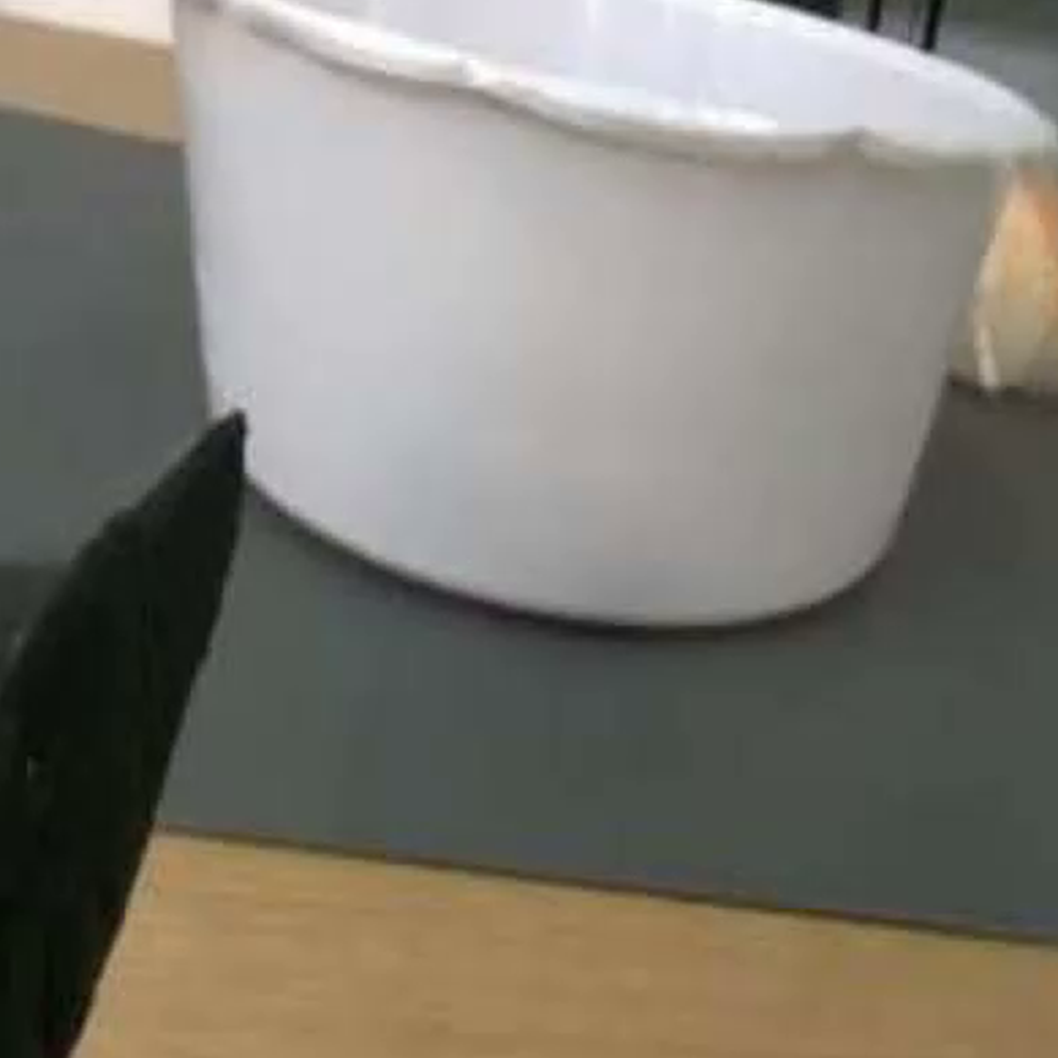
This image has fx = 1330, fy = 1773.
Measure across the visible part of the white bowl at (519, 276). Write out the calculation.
Physical size ≈ 17.0 cm
Edges: (190, 202), (941, 371)
Apparent size = sqrt((941 - 190)^2 + (371 - 202)^2) = 770 px
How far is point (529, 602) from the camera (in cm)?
28.1
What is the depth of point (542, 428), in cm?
26.1
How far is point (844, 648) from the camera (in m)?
0.306
